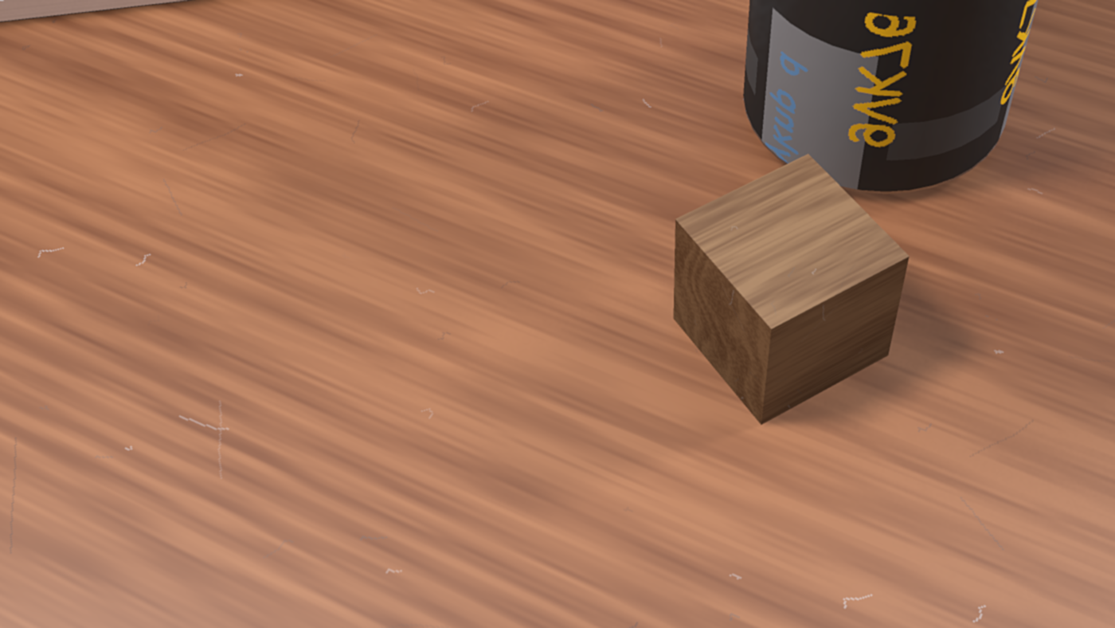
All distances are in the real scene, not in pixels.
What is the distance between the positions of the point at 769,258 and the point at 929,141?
0.071 metres

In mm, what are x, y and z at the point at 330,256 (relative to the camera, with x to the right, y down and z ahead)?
(-61, -16, 409)

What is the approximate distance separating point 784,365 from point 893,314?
0.033 meters

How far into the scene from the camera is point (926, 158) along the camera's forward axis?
1.306ft

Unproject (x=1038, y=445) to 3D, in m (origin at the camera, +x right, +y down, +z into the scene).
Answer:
(0.115, 0.032, 0.362)

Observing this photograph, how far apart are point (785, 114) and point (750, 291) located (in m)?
0.077

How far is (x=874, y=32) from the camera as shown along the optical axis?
0.365 meters

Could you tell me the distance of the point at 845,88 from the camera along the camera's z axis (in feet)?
1.252

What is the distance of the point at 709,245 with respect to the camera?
1.162ft

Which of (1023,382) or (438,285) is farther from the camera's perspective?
(438,285)

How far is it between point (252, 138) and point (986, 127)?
206 millimetres

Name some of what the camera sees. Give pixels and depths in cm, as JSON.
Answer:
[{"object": "block", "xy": [786, 286], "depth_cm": 34.6}]

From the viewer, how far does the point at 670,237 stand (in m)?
0.408

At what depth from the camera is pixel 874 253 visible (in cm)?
35.0

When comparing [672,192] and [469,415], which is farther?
[672,192]

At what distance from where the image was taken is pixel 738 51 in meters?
0.451

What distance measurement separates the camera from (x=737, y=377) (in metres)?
0.369
